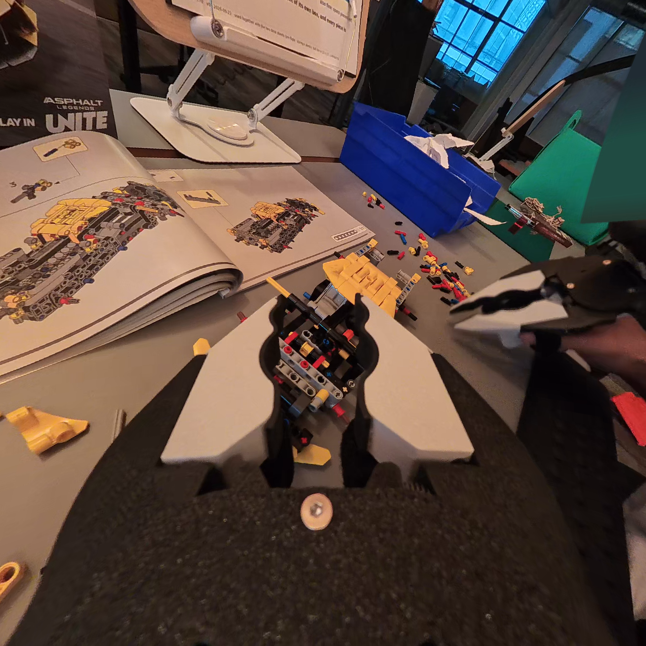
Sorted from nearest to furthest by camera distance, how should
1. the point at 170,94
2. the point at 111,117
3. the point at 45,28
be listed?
1. the point at 45,28
2. the point at 111,117
3. the point at 170,94

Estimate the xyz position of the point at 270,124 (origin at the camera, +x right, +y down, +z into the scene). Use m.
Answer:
(-0.106, -0.403, 0.551)

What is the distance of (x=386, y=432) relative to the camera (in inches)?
2.69

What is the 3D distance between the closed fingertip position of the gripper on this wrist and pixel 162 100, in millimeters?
501

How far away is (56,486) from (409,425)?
0.560 ft

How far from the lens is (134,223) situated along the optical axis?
206 mm

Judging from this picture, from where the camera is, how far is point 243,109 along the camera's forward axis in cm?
230.4

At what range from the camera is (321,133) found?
2.135 ft

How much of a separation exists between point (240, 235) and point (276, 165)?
0.226 meters

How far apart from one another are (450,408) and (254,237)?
279 millimetres

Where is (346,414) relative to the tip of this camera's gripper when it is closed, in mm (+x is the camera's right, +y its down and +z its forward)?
(18, 87, 61)

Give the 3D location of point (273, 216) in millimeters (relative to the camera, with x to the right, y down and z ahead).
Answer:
(-63, -136, 347)

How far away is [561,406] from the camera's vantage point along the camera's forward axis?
0.983 feet

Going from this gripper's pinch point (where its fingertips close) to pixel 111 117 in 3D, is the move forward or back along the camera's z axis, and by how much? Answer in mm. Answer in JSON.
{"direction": "forward", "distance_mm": 137}

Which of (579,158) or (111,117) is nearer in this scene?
(111,117)

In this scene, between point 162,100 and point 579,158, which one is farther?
point 579,158

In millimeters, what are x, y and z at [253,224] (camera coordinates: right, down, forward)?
(-81, -115, 316)

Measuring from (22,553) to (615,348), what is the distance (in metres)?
0.458

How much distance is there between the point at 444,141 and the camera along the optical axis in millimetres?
589

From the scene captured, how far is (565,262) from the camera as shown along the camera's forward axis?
29.3cm

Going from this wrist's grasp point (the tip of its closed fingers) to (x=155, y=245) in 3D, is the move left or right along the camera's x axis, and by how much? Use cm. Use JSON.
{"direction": "left", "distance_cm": 12.4}

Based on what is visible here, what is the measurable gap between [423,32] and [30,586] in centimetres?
190.5

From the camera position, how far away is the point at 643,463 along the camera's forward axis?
150.8 cm

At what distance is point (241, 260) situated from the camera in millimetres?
270

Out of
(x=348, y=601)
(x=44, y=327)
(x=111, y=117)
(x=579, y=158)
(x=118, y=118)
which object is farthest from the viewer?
(x=579, y=158)

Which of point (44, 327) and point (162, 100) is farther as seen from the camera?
point (162, 100)

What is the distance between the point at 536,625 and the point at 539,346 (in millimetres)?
340
